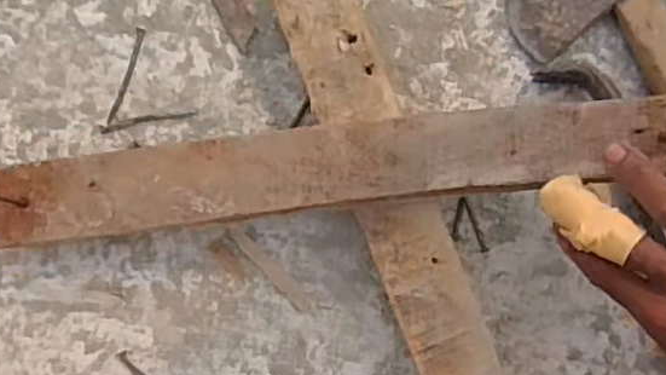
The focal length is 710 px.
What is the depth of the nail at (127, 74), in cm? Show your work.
Edge pixels: (143, 27), (108, 130)
Physical span: about 8.0 cm
Span in the image = sqrt((143 - 108)^2 + (130 - 27)^2) = 109 px
Depth = focal length * physical span / span in the image = 710 * 8.0 / 109 = 52.1 cm
